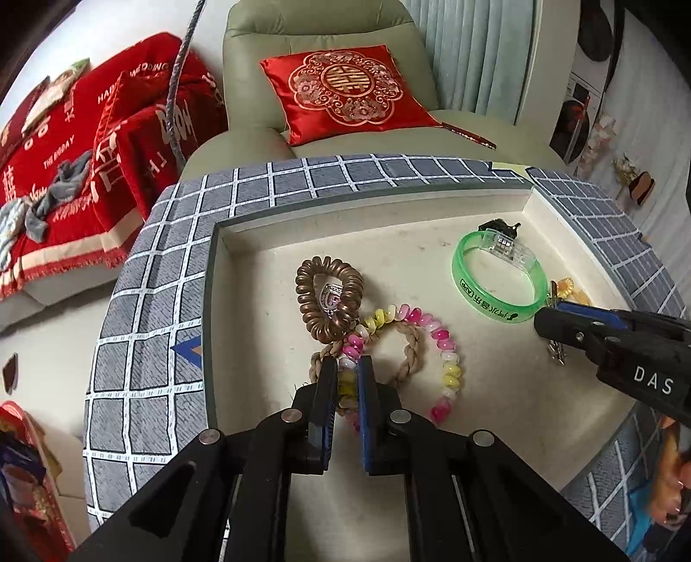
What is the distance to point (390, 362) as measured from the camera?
137 mm

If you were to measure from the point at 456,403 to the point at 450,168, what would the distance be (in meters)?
0.27

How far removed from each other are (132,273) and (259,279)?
12.9 cm

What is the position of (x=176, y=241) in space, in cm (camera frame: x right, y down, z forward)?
(-15.5, -4.9, 20.2)

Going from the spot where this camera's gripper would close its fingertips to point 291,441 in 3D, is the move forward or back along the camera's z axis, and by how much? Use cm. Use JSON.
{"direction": "back", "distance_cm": 5.9}

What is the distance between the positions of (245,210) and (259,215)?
75 mm

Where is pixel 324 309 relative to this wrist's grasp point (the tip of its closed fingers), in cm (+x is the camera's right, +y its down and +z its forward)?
(-1.3, -2.7, 1.4)

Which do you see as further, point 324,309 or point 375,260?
point 375,260

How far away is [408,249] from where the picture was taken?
18.7cm

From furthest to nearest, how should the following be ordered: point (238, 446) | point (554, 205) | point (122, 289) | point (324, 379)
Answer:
1. point (554, 205)
2. point (122, 289)
3. point (324, 379)
4. point (238, 446)

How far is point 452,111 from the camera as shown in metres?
0.72

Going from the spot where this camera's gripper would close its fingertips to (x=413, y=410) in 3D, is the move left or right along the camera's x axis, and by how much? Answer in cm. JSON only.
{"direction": "right", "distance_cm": 3.2}

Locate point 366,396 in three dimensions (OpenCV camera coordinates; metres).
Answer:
(0.006, 0.036, 0.090)

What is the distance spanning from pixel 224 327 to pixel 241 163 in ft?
1.23

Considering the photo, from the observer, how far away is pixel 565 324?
0.384 ft

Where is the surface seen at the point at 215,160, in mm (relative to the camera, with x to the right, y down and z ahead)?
(-243, -247, 399)

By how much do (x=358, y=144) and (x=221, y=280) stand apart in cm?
51.6

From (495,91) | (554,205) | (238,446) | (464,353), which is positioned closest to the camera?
(238,446)

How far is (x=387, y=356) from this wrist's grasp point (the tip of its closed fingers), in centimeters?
2.2

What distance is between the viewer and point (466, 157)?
485 mm

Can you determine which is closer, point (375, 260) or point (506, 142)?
point (375, 260)

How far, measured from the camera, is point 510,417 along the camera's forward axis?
11.6 centimetres

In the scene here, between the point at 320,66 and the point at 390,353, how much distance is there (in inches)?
30.61

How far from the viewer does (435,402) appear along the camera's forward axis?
0.404ft

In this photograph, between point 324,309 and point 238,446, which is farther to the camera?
point 324,309

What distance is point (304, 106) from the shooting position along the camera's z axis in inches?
21.23

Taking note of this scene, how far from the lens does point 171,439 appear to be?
110 mm
